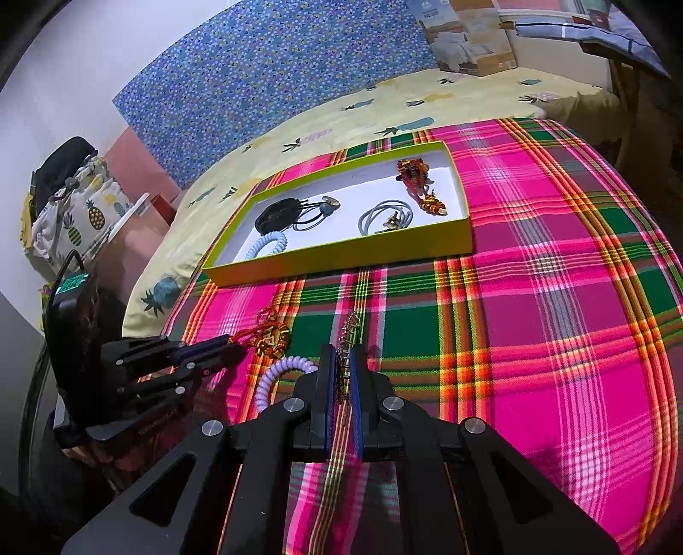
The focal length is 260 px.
Question: Where along the depth axis is point [536, 445], counting from the camera, in cm? Roughly is fine. Number only.
Answer: 9

Question: Which is at less depth: point [510, 242] or point [161, 201]?
Answer: point [510, 242]

Question: Distance from camera to point [318, 499]: does it exceed 20 centimeters? (Y/N)
Answer: N

Question: Depth of point [150, 240] from the viewer, in cm? Roughly is fine. Number only.
Answer: 93

Question: i need the depth for point [419, 193]
Give it in cm. Roughly is fine. Number only.
Answer: 24

